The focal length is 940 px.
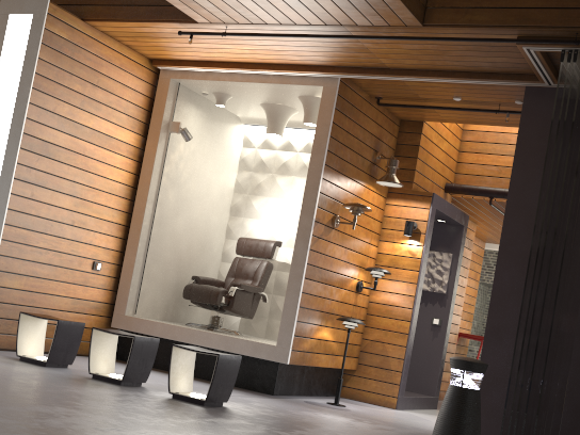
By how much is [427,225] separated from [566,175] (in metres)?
3.31

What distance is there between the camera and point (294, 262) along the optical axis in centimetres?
868

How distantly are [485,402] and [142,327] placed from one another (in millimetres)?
3418

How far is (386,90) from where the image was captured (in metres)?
9.18

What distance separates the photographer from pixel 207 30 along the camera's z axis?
8240 mm

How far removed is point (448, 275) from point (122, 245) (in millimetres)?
3927

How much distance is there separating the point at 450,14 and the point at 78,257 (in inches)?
163

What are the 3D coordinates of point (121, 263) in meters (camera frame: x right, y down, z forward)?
(-1.72, 0.47, 9.54)

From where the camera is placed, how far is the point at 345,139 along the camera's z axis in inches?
359

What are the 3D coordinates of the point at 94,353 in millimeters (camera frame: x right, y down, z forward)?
(-1531, 1064, 7309)

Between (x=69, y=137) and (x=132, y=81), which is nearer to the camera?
(x=69, y=137)

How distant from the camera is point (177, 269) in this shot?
10154mm

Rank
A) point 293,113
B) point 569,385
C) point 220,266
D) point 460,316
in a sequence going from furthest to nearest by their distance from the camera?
1. point 460,316
2. point 220,266
3. point 293,113
4. point 569,385

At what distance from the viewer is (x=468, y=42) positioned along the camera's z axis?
734 cm

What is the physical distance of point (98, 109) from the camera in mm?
8954

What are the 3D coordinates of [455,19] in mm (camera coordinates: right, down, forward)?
(1219, -1455, 7061)

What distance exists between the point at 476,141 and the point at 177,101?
3.76 metres

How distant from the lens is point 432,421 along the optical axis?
919cm

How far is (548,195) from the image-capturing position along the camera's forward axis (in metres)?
6.79

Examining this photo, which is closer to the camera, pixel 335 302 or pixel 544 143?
pixel 544 143

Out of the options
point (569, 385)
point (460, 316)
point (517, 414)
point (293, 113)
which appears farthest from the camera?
point (460, 316)

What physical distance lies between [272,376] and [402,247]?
2.21 m

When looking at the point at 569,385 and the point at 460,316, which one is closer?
the point at 569,385
